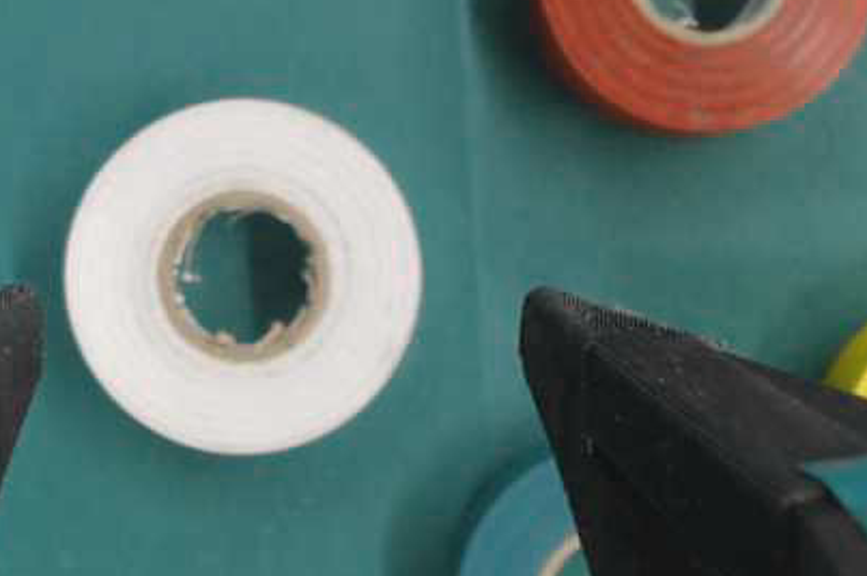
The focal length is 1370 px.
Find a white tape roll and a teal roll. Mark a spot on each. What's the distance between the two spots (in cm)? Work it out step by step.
White tape roll: pixel (218, 394), depth ≈ 30.0 cm
Teal roll: pixel (526, 574), depth ≈ 30.1 cm
Offset across the image ≈ 7.8 cm
Depth offset = 30.1 - 30.0 = 0.1 cm
Total distance = √(offset across the image² + depth offset²) = √(7.8² + 0.1²) = 7.8 cm
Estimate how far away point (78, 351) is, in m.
0.32
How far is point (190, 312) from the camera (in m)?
0.32
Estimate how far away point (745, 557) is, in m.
0.11
